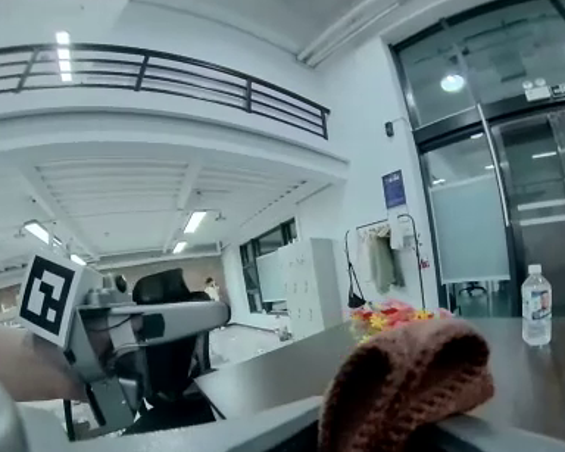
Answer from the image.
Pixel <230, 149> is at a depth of 2.41 m.
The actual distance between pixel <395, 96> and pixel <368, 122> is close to 0.50 m.
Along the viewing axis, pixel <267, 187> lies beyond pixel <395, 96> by 1.38 m.
